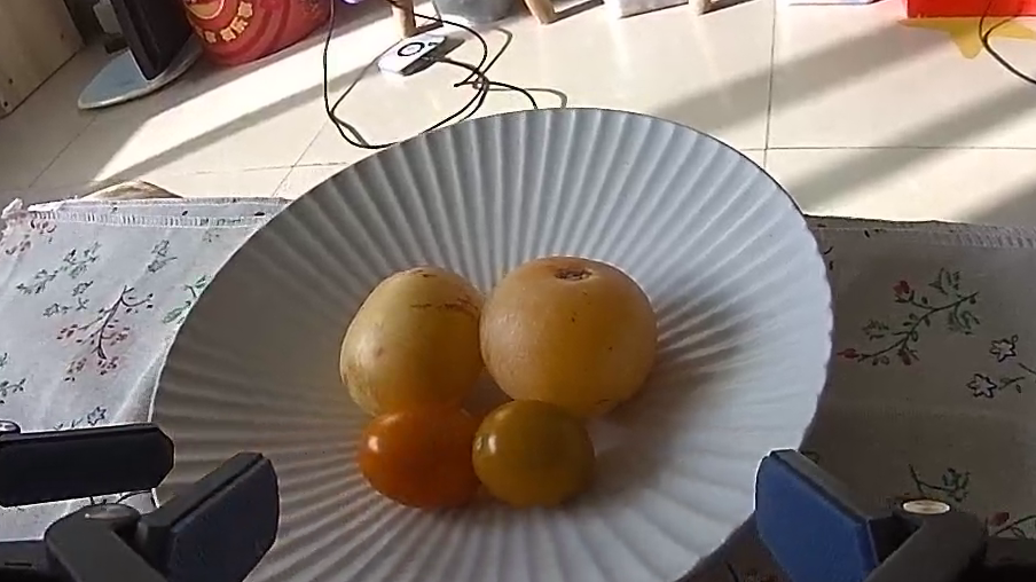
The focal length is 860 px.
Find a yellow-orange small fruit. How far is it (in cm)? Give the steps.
Pixel: (533, 453)
Endpoints: (472, 454), (595, 454)
Apparent size = 595 − 472 = 123 px
Physical size ≈ 3.2 cm
Depth = focal length × physical size / apparent size = 860 × 3.2 / 123 = 22.4 cm
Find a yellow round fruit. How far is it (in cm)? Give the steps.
Pixel: (410, 341)
Endpoints: (342, 342), (479, 342)
Apparent size = 479 − 342 = 137 px
Physical size ≈ 4.2 cm
Depth = focal length × physical size / apparent size = 860 × 4.2 / 137 = 26.4 cm
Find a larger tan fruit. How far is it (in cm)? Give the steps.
Pixel: (567, 332)
Endpoints: (483, 314), (656, 357)
Apparent size = √((656 − 483)² + (357 − 314)²) = 178 px
Physical size ≈ 4.9 cm
Depth = focal length × physical size / apparent size = 860 × 4.9 / 178 = 23.7 cm
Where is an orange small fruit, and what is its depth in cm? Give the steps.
Pixel: (418, 456)
Endpoints: (358, 455), (471, 455)
Apparent size = 471 − 358 = 113 px
Physical size ≈ 3.1 cm
Depth = focal length × physical size / apparent size = 860 × 3.1 / 113 = 23.6 cm
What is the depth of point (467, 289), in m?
0.256
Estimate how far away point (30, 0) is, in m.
1.610
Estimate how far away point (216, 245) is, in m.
0.372
